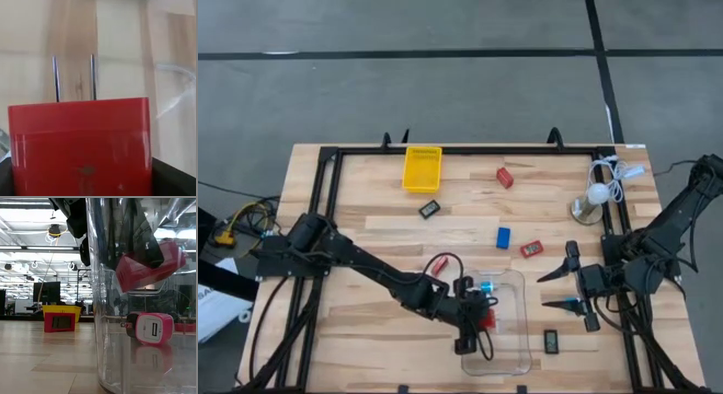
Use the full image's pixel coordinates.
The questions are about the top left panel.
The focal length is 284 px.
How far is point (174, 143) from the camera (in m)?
0.201
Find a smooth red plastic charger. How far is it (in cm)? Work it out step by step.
Pixel: (81, 183)
Endpoints: (15, 191), (151, 182)
Span in pixels = √((151 − 15)² + (191 − 182)²) = 136 px
Actual span ≈ 4.3 cm
Distance from the camera = focal length × actual span ÷ span in pixels = 284 × 4.3 ÷ 136 = 9.0 cm
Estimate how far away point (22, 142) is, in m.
0.087
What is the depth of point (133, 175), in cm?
8.8
